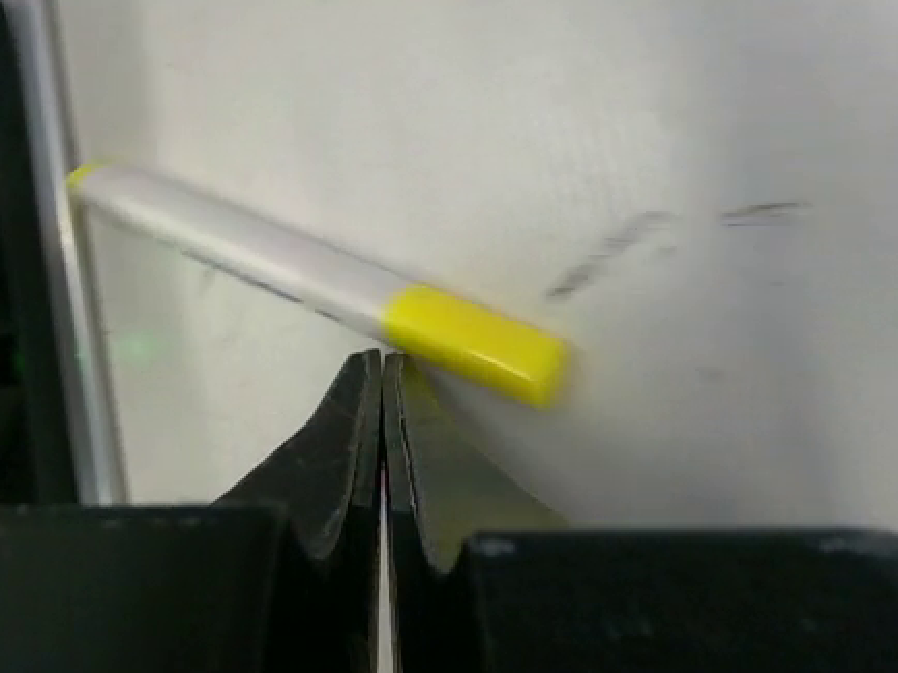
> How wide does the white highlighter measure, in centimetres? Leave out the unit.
1.3
